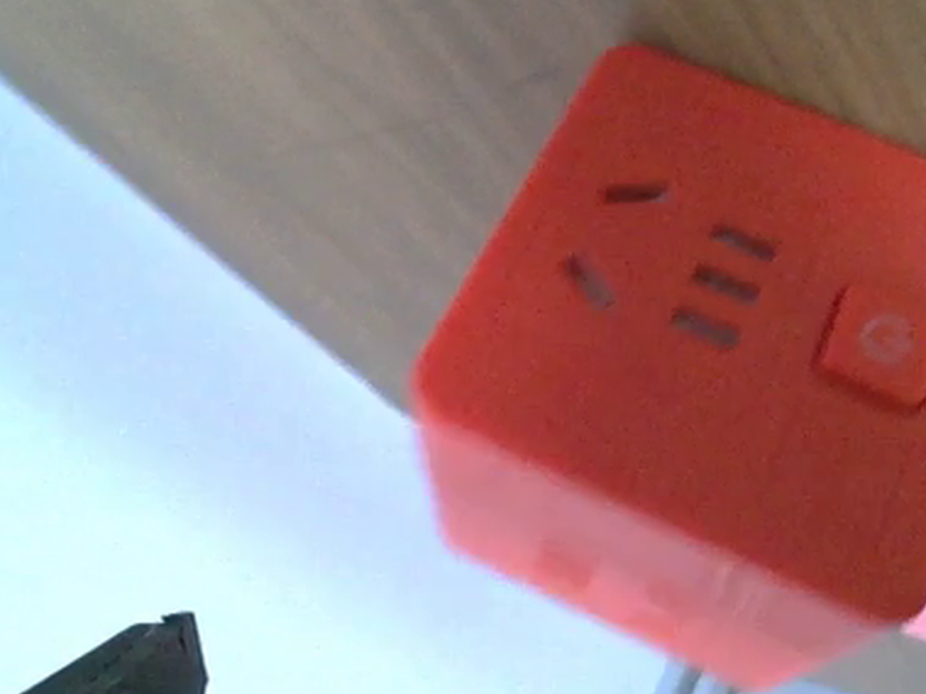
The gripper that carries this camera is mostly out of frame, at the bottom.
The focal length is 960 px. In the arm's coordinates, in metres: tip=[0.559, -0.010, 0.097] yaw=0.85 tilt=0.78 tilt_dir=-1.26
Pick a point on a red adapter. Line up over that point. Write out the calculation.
Red adapter: pixel (704, 370)
Spot straight below the gripper: (634, 536)
Gap right in the picture ≈ 0.000 m
Gap up in the picture ≈ 0.006 m
Picture right, in the arm's axes = (cos(yaw), sin(yaw)) = (cos(0.85), sin(0.85)) = (0.660, 0.751)
Picture up, in the arm's axes = (-sin(yaw), cos(yaw)) = (-0.751, 0.660)
Move = gap right × picture right + gap up × picture up = 0.000 × (0.660, 0.751) + 0.006 × (-0.751, 0.660) = (-0.005, 0.004) m
New position = tip + move = (0.559, -0.010) + (-0.005, 0.004) = (0.554, -0.006) m
Length of the move = √((-0.005)² + 0.004²) = 0.006 m
Lined up to begin with (within 0.02 m)? 0.006 < 0.02, so yes
